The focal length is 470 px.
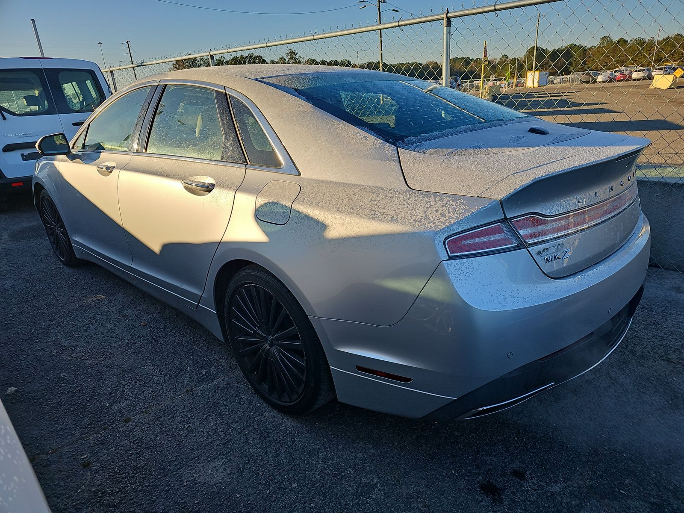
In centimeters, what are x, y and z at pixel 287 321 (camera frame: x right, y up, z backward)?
(-24, -28, -208)

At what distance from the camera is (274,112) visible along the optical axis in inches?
84.7

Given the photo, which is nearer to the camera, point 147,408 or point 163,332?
point 147,408

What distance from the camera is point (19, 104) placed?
6.61 m

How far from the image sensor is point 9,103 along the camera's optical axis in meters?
6.54

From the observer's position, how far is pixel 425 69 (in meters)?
5.03

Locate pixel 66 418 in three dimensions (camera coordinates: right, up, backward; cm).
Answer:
(-138, -81, -237)

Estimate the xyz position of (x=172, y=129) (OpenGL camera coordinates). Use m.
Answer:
(-0.99, 0.74, -2.77)

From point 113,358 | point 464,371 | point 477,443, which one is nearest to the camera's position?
point 464,371

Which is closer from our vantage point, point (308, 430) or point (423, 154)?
point (423, 154)

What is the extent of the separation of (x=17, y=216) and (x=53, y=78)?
81.9 inches

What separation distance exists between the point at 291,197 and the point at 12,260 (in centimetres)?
424

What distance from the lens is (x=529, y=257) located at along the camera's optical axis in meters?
1.57

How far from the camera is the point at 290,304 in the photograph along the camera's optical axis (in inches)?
77.9

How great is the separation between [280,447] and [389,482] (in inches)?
20.4

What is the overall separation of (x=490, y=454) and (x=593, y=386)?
2.59 ft

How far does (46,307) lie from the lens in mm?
3652

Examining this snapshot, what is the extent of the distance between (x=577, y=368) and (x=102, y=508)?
1904 mm

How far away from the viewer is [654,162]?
4.08 m

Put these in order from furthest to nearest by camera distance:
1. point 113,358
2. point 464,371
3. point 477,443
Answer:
point 113,358, point 477,443, point 464,371

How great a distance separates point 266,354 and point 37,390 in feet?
4.60

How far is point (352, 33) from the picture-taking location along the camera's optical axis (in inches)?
193

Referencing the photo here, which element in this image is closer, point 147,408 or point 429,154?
point 429,154
